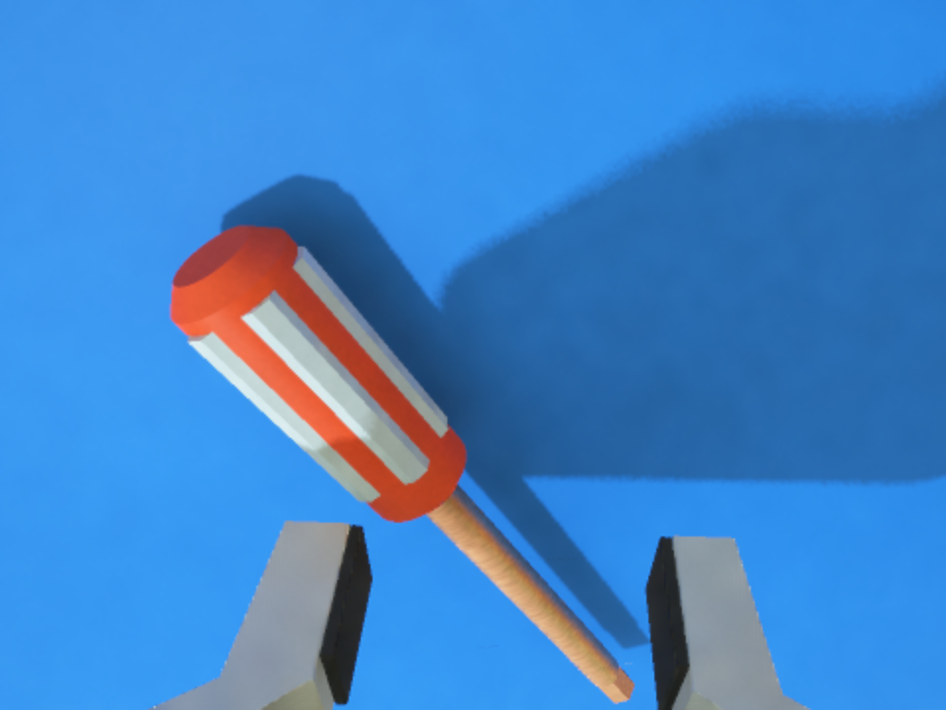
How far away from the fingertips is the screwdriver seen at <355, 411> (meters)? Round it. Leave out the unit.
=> 0.04
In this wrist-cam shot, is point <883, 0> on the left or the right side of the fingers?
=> right
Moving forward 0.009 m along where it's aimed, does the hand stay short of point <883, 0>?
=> yes
